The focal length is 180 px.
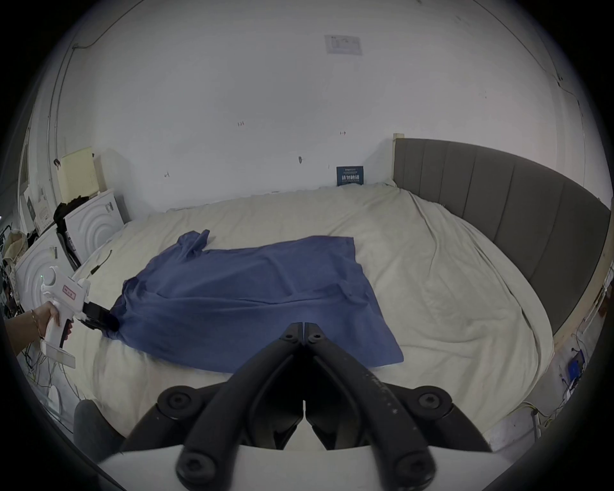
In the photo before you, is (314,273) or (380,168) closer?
(314,273)

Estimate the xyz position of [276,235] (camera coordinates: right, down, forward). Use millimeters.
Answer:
(-96, -34, 555)

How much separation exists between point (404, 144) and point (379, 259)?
781mm

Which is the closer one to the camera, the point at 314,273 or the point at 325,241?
the point at 314,273

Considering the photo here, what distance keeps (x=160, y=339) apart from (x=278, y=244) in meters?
0.37

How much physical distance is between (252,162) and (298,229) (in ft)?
2.38

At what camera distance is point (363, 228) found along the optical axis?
537 millimetres

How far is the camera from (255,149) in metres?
0.99

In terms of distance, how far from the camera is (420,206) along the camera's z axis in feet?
2.02

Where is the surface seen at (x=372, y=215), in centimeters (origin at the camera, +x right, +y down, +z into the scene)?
(22.9, -10.5, 60.3)

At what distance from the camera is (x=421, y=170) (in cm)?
68.5

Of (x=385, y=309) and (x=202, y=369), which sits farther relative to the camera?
(x=385, y=309)

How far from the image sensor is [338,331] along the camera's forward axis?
0.871 feet

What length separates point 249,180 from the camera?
1083 millimetres

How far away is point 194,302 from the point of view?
12.59 inches

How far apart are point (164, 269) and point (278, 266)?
0.35 m

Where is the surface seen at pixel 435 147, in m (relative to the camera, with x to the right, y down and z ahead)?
(0.522, -0.400, 0.545)

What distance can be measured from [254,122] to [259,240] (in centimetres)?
82.6

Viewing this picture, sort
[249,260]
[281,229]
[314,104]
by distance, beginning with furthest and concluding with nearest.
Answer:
1. [314,104]
2. [281,229]
3. [249,260]

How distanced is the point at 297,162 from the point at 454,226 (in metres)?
0.91

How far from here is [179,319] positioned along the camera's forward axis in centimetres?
28.5

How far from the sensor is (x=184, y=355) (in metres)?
0.23

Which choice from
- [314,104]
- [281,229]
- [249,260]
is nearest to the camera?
[249,260]
